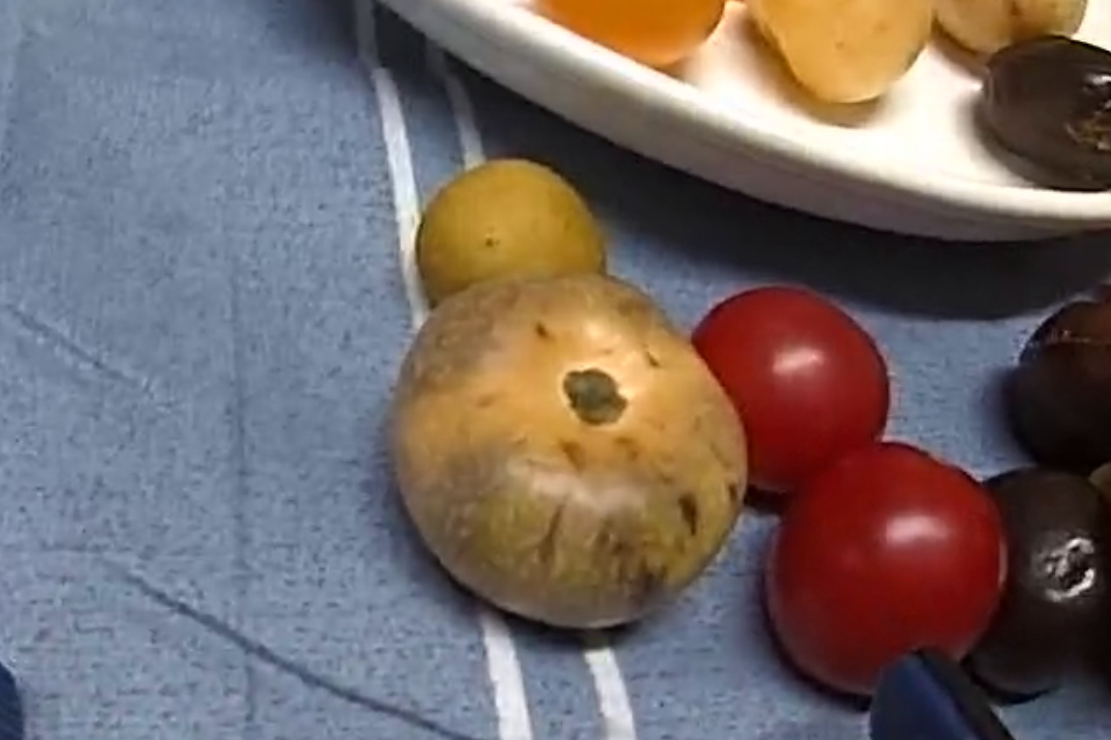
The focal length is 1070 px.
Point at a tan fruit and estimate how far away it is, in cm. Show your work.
Pixel: (568, 448)
Edge pixels: (430, 313), (688, 584)
Apparent span = sqrt((688 - 430)**2 + (584 - 313)**2) = 374 px
Actual span ~ 4.4 cm
Depth = focal length * actual span / apparent span = 1070 * 4.4 / 374 = 12.6 cm
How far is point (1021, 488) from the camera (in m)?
0.133
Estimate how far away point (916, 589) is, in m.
0.115
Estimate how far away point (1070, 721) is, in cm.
13.2
